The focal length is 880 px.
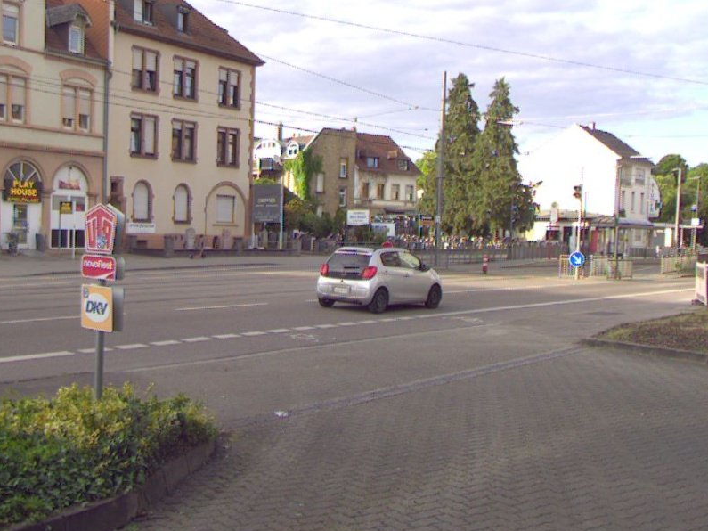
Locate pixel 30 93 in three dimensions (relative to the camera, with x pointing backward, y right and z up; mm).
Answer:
(-39244, -15098, 7765)

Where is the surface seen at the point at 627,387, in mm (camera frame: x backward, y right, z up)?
(-10023, 2876, -1261)

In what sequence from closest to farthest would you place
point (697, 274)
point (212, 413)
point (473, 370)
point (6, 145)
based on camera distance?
point (212, 413) → point (473, 370) → point (697, 274) → point (6, 145)

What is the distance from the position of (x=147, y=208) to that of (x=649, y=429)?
41.0 m

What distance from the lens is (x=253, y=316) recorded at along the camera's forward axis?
16820 millimetres

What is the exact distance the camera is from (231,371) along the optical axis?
10491 mm

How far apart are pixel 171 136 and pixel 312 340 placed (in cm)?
3920

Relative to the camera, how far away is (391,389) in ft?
31.9

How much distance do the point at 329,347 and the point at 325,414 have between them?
178 inches

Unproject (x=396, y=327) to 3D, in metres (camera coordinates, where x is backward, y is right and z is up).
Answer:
(-16.34, 0.72, -1.09)

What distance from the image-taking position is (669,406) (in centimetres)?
892

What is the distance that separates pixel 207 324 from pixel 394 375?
17.7 ft

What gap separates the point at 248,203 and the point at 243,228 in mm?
1506

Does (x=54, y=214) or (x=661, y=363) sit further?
(x=54, y=214)

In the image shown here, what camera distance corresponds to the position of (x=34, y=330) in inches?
517

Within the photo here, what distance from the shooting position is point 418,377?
1066 cm

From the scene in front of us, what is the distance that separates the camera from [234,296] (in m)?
20.3

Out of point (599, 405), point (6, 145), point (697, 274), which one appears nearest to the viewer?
point (599, 405)

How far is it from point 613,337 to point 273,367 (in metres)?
5.81

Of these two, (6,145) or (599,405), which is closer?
(599,405)

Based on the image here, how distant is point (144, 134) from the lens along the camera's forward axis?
46033 millimetres

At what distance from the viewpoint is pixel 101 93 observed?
4292cm

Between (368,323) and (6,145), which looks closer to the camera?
(368,323)
